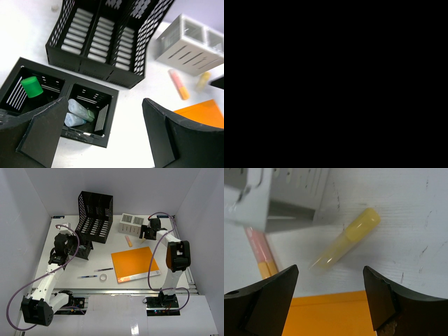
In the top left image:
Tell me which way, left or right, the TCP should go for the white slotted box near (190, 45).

right

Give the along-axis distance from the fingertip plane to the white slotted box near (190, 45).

280 mm

